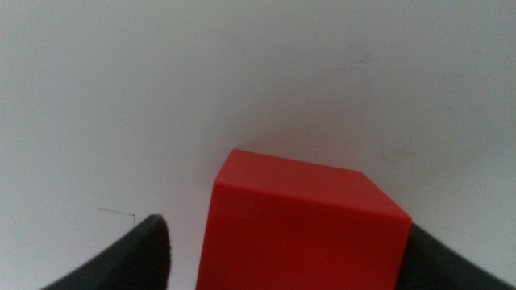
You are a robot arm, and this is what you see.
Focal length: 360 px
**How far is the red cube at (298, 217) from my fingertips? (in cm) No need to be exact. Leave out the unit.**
2

